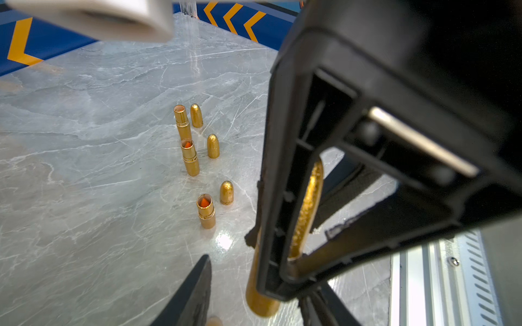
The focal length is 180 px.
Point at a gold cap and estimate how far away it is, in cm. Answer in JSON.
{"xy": [213, 143], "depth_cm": 27.4}
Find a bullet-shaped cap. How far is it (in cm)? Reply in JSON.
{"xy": [227, 188], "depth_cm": 22.9}
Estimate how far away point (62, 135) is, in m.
0.28
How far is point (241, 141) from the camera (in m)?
0.32
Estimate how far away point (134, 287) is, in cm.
19.0
